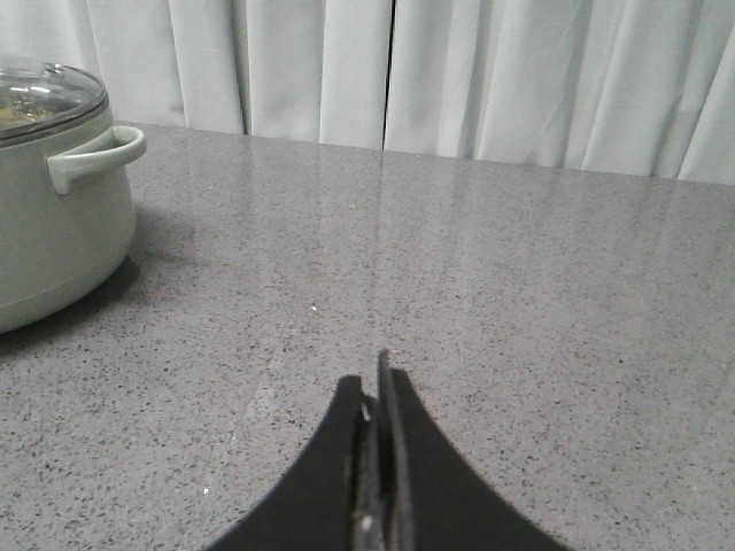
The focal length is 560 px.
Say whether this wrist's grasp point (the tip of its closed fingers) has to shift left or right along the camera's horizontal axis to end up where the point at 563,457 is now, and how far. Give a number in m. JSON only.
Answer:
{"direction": "right", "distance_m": 0.109}

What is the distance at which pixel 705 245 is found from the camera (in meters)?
0.57

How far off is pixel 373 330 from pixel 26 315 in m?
0.23

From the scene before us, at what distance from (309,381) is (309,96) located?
51.8 cm

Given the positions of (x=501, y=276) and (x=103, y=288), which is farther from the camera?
(x=501, y=276)

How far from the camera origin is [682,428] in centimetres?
34.5

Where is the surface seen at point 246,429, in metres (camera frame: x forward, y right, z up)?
(0.324, -0.067, -0.096)

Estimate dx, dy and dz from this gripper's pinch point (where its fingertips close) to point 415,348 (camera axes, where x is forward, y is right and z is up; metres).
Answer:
(0.281, 0.033, -0.029)

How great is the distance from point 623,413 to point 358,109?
53.6cm

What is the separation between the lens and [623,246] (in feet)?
1.84

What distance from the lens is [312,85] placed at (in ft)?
2.53

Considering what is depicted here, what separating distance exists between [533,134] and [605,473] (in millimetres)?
519

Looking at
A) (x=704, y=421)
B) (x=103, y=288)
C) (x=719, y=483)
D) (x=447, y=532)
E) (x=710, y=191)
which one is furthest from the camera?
(x=710, y=191)

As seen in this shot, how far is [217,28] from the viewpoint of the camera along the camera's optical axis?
742 millimetres

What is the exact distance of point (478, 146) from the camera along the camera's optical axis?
766mm

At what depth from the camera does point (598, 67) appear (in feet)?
2.26

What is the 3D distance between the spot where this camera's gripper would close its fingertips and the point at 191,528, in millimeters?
198

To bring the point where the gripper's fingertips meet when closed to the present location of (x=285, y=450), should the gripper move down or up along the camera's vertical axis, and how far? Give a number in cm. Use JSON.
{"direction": "down", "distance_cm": 7.2}

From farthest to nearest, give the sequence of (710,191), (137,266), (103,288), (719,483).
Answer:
(710,191), (137,266), (103,288), (719,483)

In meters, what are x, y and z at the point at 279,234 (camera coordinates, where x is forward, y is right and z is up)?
(0.541, -0.081, 0.026)

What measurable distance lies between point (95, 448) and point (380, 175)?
0.47 meters

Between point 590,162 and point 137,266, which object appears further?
point 590,162

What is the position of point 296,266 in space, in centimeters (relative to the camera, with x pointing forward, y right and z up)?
(48.8, -5.8, -0.4)

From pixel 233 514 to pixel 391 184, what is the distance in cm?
45.9

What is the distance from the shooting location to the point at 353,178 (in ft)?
2.23

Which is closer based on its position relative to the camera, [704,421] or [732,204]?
[704,421]

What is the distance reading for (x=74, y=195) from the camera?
0.37m
